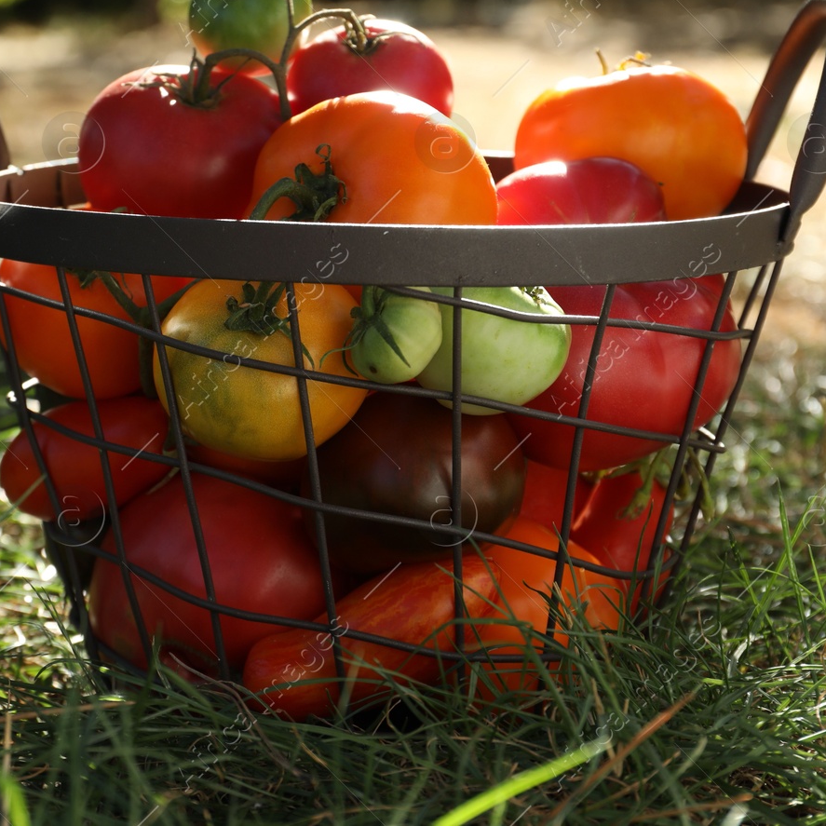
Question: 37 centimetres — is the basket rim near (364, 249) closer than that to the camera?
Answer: No

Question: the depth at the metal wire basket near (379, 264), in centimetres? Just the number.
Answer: 53.7

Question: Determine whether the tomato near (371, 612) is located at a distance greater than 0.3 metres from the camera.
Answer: Yes

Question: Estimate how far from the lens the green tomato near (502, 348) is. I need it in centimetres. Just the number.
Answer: 57.2

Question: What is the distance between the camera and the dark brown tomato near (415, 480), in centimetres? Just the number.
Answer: 58.4

